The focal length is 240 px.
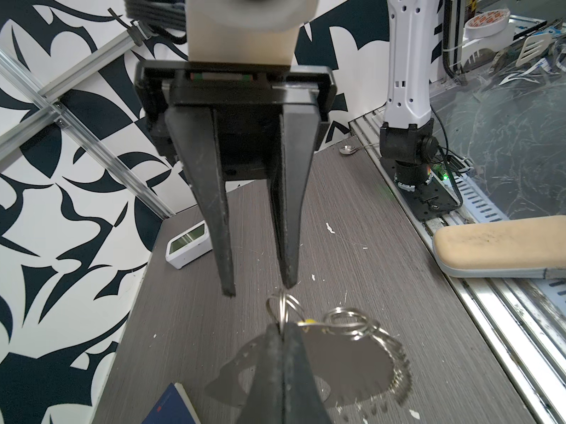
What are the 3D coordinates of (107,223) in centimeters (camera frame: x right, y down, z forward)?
(-51.3, 3.0, 68.9)

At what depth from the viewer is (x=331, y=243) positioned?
0.506 metres

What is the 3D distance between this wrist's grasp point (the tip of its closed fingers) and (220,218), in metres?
0.052

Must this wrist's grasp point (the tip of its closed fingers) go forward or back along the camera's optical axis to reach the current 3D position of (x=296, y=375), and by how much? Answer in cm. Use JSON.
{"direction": "back", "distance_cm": 2.8}

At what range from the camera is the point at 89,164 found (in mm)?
691

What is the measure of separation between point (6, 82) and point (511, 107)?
46.25 inches

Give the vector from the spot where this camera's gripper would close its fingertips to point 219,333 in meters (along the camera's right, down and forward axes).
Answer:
(-0.126, 0.180, 0.388)

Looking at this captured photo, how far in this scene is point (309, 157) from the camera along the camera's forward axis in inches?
4.54

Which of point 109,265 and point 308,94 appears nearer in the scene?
point 308,94

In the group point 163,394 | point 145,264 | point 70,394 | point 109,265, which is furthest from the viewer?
point 145,264

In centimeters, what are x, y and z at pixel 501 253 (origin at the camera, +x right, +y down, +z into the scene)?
(29.5, 5.2, 32.5)

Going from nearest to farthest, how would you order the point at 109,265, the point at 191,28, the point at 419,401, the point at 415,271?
the point at 191,28 → the point at 419,401 → the point at 415,271 → the point at 109,265

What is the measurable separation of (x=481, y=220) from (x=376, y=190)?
0.632ft

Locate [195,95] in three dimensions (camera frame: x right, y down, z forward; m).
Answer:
(-0.042, -0.052, 0.111)

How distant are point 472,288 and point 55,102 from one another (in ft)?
3.275

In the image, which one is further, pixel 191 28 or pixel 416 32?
pixel 416 32

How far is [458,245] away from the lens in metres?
0.353

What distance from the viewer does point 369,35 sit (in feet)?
1.965

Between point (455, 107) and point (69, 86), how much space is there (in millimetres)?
986

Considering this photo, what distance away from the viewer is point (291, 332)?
86 millimetres

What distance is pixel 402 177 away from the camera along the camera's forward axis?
485mm

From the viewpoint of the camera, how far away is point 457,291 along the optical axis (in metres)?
0.363

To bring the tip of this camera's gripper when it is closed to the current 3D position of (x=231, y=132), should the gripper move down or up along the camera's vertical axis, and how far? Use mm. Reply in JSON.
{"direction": "up", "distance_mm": 89}

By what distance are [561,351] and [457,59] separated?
2.173 feet

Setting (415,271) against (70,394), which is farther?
(70,394)

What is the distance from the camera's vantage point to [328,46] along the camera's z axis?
0.604 m

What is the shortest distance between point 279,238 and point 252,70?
84 millimetres
